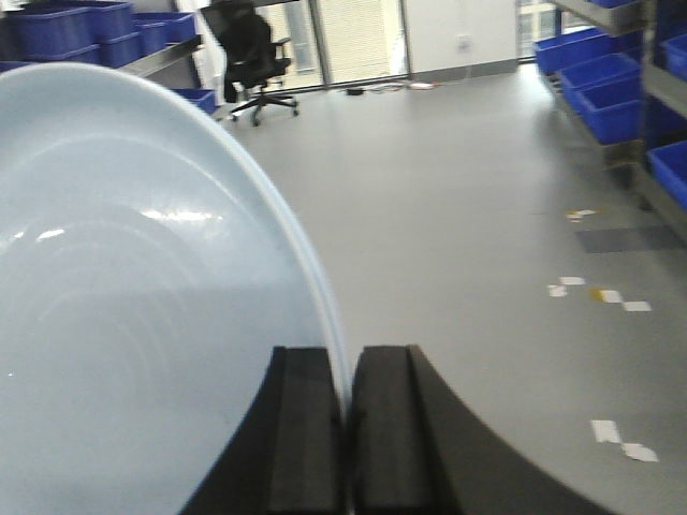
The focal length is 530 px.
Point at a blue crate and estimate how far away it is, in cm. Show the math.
Location: (48, 31)
Edge pixels: (14, 31), (90, 31)
Size in the image = 90 - 14 = 76 px
Physical size: about 34.7 cm
Distance = focal length * physical size / size in the image = 530 * 34.7 / 76 = 242.0 cm
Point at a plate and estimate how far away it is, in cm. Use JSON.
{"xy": [158, 265], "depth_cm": 24.0}
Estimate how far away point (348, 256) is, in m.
2.197
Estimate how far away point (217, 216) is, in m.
0.303
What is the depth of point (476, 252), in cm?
206.7
